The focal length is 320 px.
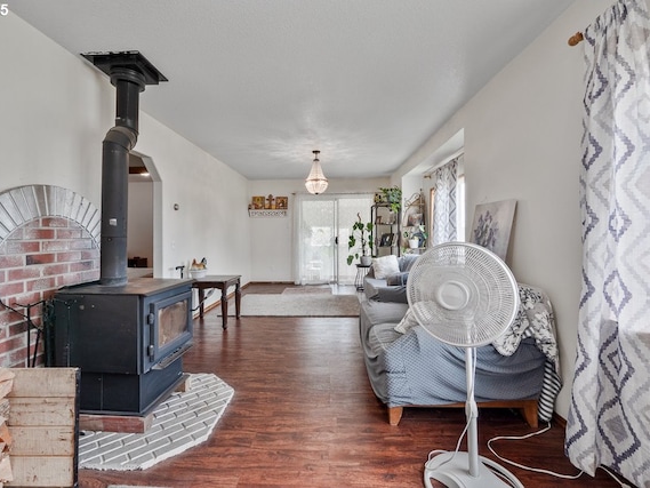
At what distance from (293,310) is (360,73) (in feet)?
10.9

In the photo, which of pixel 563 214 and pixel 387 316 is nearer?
pixel 563 214

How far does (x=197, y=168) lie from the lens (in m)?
4.39

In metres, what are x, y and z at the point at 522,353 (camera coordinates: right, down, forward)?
(1.17, 0.65, 1.90)

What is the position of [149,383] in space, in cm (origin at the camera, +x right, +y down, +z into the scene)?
(-106, 84, 191)

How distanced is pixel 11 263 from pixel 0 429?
84 centimetres

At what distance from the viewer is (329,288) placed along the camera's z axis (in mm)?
6584

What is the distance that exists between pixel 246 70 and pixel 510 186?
2.16m

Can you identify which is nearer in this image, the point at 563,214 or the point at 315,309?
the point at 563,214

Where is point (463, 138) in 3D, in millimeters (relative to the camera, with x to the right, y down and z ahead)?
(1518, -1156, 3520)

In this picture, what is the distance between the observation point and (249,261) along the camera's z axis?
7.16 metres

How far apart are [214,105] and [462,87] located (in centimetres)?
224

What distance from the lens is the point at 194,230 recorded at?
4.32 metres

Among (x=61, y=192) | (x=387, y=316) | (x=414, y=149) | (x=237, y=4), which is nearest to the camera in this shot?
(x=237, y=4)

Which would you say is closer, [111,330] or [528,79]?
[111,330]

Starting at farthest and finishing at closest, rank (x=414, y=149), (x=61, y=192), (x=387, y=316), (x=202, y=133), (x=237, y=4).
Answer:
1. (x=414, y=149)
2. (x=202, y=133)
3. (x=387, y=316)
4. (x=61, y=192)
5. (x=237, y=4)

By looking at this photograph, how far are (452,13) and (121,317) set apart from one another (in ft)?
8.22

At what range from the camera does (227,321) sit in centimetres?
414

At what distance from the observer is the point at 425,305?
1.47 metres

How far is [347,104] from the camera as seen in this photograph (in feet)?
9.89

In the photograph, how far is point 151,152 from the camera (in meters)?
3.25

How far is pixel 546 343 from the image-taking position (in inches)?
73.9

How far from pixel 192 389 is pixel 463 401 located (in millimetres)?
1865
